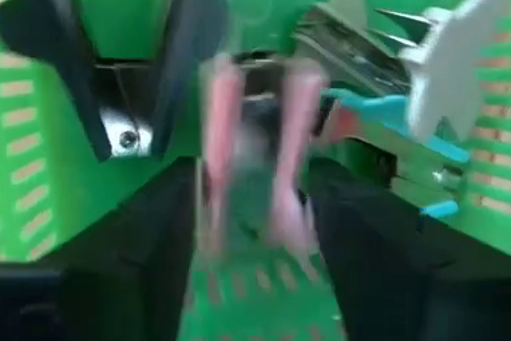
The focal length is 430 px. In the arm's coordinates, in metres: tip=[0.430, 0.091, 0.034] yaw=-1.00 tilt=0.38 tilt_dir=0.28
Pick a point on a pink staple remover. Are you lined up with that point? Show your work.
Pink staple remover: at (252, 154)
Where the gripper would land: (256, 185)
Error right in the picture ≈ -0.002 m
Error up in the picture ≈ 0.008 m
Picture right, in the arm's axes = (cos(yaw), sin(yaw)) = (cos(-1.00), sin(-1.00)) = (0.540, -0.841)
Picture up, in the arm's axes = (-sin(yaw), cos(yaw)) = (0.841, 0.540)
Move = error right × picture right + error up × picture up = -0.002 × (0.540, -0.841) + 0.008 × (0.841, 0.540) = (0.006, 0.006) m
Goal = tip + move = (0.430, 0.091) + (0.006, 0.006) = (0.436, 0.097) m
Distance to move = √(0.006² + 0.006²) = 0.008 m
Lined up (within 0.02 m)? 0.008 < 0.02, so yes
